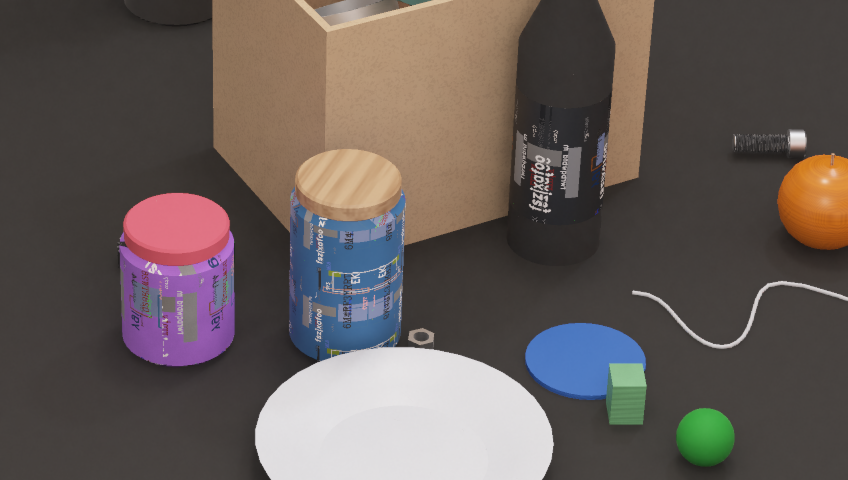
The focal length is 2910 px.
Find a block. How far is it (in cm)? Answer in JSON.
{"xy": [626, 393], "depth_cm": 216.2}
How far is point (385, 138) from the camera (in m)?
2.291
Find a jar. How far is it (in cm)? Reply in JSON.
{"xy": [346, 254], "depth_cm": 216.0}
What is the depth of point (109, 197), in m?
2.404
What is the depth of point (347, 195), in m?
2.151
